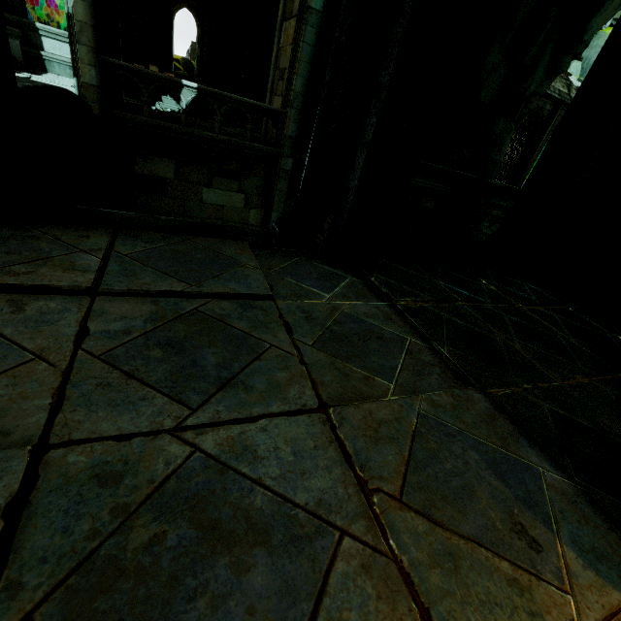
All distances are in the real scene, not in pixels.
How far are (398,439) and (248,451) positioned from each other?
61 centimetres

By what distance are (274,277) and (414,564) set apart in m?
1.90

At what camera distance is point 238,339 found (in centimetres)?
164

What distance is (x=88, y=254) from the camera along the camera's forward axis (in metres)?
1.90

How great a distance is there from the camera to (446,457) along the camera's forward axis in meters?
1.27

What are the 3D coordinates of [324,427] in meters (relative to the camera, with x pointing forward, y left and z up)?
(1.30, -0.06, -0.49)

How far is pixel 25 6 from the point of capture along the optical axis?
1123 cm

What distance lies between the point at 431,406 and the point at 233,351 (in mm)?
1009

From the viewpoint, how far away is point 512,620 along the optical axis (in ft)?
2.82

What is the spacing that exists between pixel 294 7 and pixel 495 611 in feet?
44.8

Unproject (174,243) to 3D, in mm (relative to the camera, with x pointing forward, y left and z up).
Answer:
(2344, 1029, 509)

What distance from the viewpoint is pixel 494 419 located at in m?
1.54

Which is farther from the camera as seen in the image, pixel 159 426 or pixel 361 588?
pixel 159 426

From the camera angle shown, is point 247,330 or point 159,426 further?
point 247,330

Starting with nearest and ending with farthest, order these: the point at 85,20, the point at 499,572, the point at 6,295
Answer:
the point at 499,572
the point at 6,295
the point at 85,20

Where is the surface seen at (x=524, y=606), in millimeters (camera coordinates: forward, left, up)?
(893, -615, -853)

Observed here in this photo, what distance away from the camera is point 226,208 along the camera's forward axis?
11711 millimetres

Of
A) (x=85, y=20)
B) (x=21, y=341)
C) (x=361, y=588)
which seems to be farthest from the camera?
(x=85, y=20)

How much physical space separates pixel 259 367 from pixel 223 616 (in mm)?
886

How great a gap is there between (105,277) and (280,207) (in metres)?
11.1

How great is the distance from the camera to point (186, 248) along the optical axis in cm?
231

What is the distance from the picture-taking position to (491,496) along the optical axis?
3.84 ft

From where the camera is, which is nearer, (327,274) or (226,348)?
(226,348)
